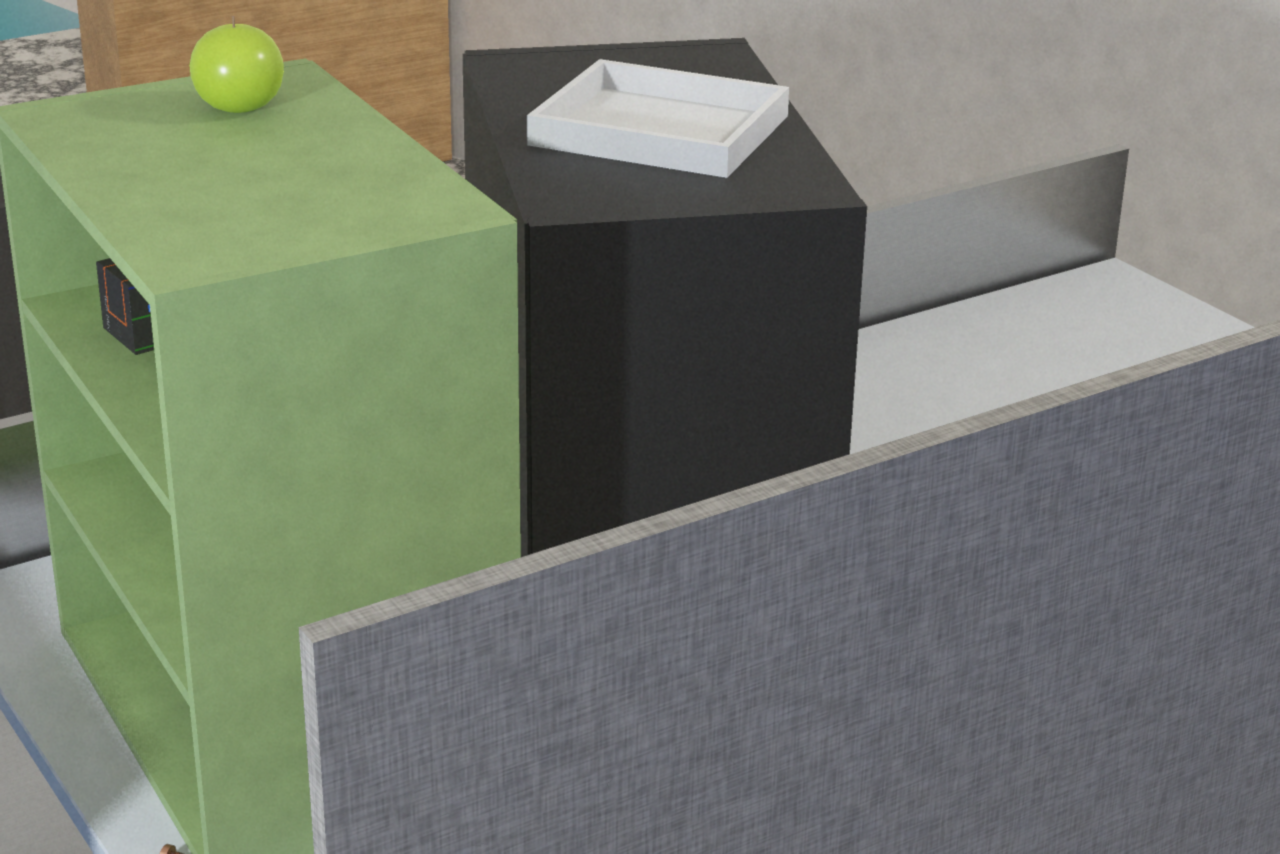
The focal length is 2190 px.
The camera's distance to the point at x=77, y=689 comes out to two hundred seventeen centimetres.
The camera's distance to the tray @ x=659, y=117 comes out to two hundred thirteen centimetres.
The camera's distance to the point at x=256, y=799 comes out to one hundred eighty-nine centimetres.
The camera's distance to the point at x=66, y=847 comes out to two hundred fifty-eight centimetres.
